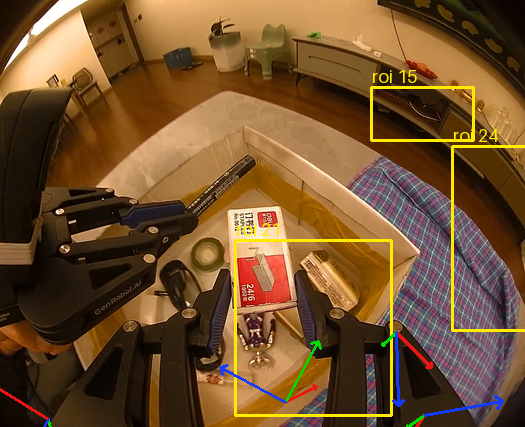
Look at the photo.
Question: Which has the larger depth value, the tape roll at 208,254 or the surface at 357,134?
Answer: the surface at 357,134

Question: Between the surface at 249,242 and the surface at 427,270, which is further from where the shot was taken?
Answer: the surface at 427,270

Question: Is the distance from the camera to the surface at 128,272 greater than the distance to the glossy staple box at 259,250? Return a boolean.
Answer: false

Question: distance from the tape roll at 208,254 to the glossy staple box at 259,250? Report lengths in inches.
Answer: about 6.6 inches

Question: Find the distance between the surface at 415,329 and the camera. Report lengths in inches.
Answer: about 7.4 inches

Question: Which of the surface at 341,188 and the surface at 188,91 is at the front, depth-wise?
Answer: the surface at 341,188

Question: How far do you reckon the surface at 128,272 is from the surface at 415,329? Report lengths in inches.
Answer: about 12.7 inches

